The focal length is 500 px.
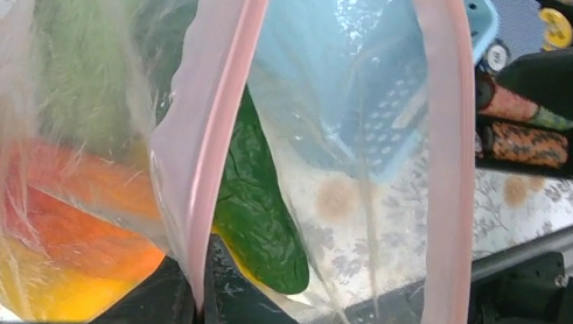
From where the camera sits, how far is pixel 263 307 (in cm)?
8.9

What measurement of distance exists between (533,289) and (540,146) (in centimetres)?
15.7

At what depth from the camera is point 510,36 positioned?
1.922ft

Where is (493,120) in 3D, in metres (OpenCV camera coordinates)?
(0.214, -0.043, 0.570)

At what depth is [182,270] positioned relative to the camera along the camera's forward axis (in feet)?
0.348

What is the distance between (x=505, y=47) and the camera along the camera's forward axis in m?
0.581

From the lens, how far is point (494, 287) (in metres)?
0.609

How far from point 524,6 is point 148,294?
614 mm

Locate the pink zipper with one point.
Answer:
[219, 81]

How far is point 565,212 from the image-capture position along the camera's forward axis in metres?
0.692

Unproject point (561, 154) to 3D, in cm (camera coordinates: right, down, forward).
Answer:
(30.6, -0.8, 61.7)

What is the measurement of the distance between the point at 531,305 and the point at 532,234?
112 millimetres

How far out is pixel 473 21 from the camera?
0.498 metres

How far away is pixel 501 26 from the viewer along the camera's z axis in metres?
0.578
